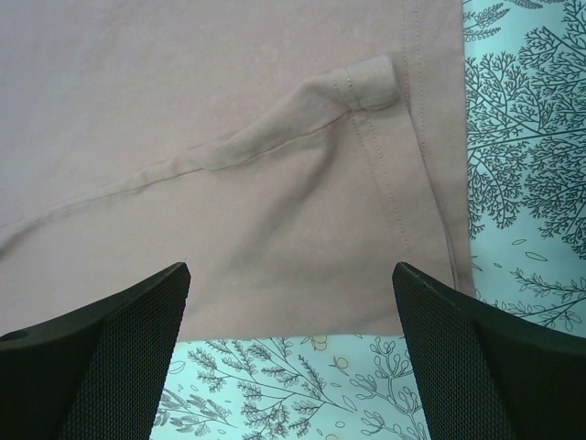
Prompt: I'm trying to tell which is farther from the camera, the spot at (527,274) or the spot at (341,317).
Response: The spot at (341,317).

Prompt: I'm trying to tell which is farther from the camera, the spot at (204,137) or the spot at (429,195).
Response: The spot at (204,137).

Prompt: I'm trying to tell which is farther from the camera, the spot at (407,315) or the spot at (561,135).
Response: The spot at (561,135).

